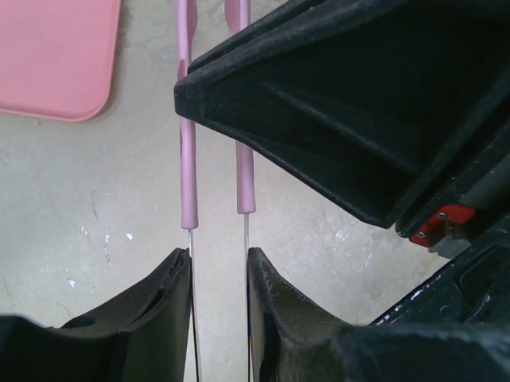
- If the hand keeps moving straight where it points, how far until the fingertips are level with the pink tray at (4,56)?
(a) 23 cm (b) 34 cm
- a
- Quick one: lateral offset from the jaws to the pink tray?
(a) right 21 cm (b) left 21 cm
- b
